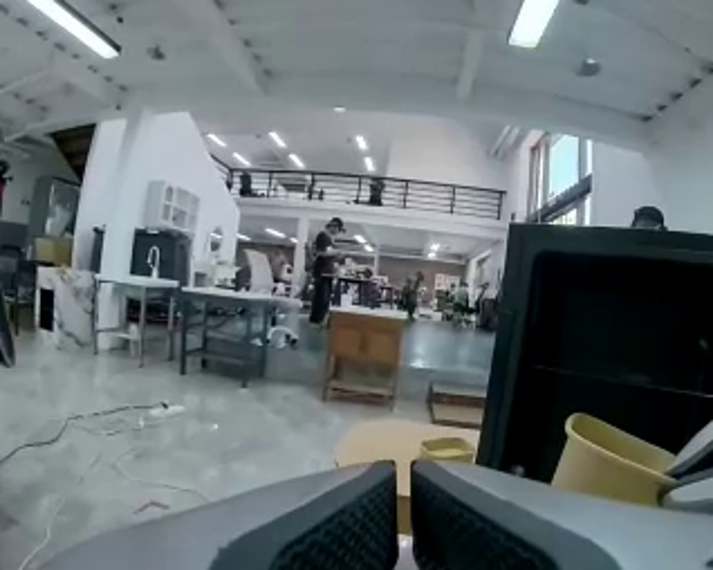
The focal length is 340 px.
point (x=220, y=389) camera depth ... 2.55 meters
point (x=687, y=160) depth ... 1.87 meters
closer to camera (point (x=155, y=389) vs point (x=359, y=99)) ... point (x=155, y=389)
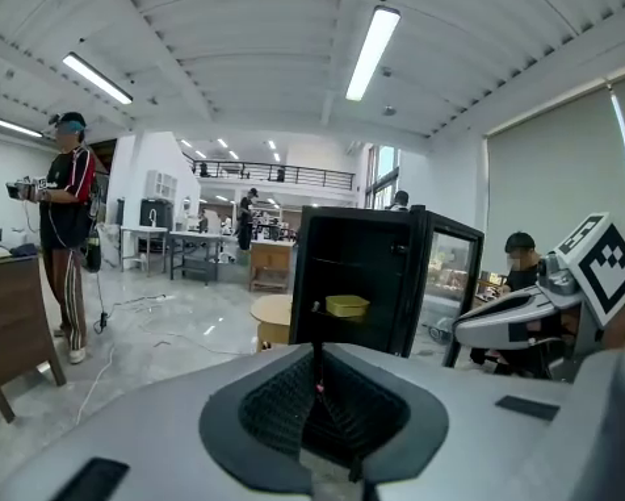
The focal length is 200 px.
point (x=457, y=192) camera depth ... 2.31 meters
point (x=456, y=225) depth ... 0.46 meters
closer to camera (point (x=432, y=207) vs point (x=479, y=167)) ... point (x=479, y=167)
